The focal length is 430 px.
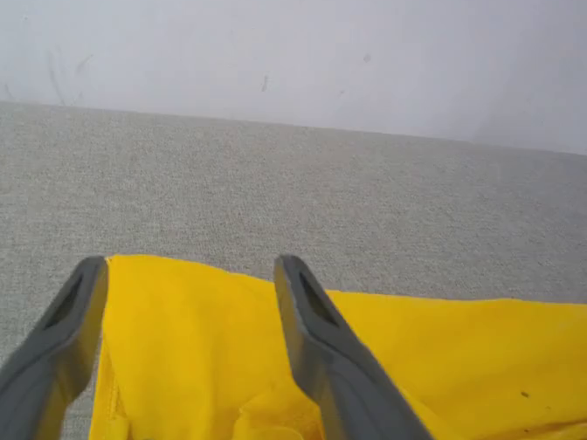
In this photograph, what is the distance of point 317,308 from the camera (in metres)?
0.089

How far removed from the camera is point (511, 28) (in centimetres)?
59.3

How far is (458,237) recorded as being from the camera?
0.317 m

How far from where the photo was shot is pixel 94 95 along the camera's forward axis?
0.508 m

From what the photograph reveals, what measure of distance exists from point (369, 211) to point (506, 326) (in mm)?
109

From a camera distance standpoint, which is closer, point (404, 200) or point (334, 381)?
point (334, 381)

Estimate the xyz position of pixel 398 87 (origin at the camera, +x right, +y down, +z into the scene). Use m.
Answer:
(0.138, -0.178, 0.611)

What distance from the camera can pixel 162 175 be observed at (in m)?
0.299

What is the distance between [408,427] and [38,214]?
9.41 inches

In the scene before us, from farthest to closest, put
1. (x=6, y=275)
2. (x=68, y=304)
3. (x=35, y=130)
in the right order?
(x=35, y=130) > (x=6, y=275) > (x=68, y=304)

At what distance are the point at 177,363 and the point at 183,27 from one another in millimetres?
435

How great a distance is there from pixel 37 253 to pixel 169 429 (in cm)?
12.5

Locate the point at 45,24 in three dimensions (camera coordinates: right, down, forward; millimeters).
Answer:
(-279, -224, 439)

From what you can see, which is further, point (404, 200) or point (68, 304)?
point (404, 200)

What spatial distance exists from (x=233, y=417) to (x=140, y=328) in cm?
4.9

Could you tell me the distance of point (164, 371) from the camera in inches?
6.26

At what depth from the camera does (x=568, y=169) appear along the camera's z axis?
46.4 cm

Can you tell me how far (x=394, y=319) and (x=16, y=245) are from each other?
0.201m

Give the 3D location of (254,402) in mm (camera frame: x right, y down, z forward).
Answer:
(-15, 69, 165)

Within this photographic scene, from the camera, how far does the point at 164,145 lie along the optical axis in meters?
0.335

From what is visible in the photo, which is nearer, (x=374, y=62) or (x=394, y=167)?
(x=394, y=167)

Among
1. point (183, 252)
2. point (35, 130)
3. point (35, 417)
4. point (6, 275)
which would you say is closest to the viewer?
point (35, 417)

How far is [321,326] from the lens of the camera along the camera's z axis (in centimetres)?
8.2
